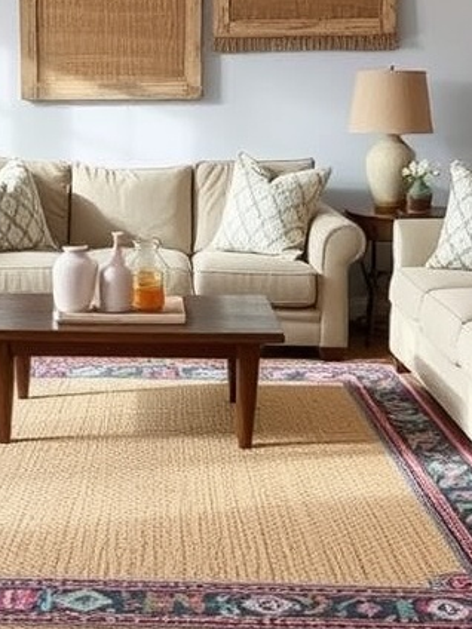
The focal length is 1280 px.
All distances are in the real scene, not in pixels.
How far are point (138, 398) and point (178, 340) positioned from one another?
795 mm

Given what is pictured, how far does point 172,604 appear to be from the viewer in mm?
2857

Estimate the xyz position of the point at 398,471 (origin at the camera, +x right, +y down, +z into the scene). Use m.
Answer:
(0.49, 0.47, 3.95)

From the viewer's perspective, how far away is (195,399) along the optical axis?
4732mm

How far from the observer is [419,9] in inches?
248

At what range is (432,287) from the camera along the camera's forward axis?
4801mm

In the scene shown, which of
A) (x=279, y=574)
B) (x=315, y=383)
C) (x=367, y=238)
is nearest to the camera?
(x=279, y=574)

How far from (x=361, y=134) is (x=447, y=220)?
53.2 inches

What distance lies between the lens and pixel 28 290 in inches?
210

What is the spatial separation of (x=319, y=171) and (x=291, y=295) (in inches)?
26.9

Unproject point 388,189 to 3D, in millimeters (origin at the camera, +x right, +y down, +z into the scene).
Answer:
(704, -586, 6018)

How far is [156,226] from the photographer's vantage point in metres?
5.97

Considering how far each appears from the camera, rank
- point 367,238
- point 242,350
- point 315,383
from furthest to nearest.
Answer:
point 367,238 > point 315,383 > point 242,350

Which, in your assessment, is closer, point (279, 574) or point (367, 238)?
point (279, 574)

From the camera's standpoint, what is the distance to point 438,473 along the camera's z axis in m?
3.93

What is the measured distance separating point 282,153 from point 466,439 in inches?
96.1

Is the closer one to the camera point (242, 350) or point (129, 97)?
point (242, 350)

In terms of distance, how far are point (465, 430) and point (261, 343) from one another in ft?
2.35

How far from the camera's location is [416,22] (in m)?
6.30

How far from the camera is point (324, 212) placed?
19.0 feet

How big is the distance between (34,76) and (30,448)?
272cm

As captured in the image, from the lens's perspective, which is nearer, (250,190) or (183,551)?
(183,551)

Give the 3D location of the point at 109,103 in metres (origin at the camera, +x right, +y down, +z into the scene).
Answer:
(-0.63, -1.05, 6.30)
